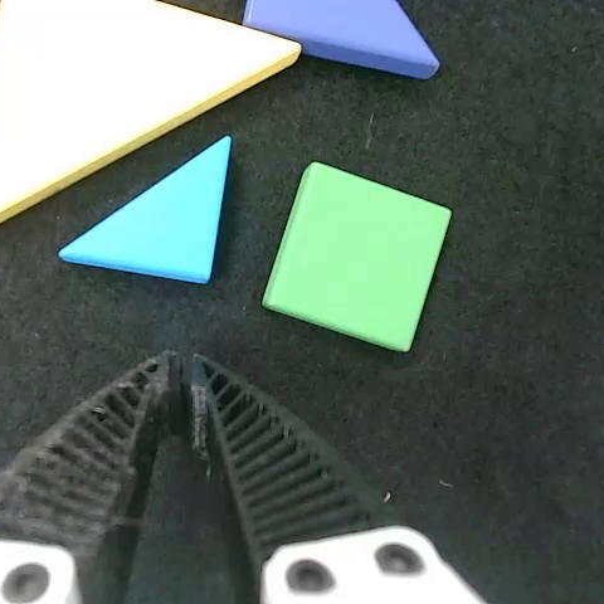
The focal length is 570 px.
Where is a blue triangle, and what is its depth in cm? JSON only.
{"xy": [161, 225], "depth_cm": 12.8}
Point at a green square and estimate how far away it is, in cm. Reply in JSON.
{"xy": [359, 252], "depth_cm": 13.0}
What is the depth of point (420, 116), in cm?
14.2
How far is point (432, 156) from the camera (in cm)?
14.2
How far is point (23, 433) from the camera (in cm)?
12.9
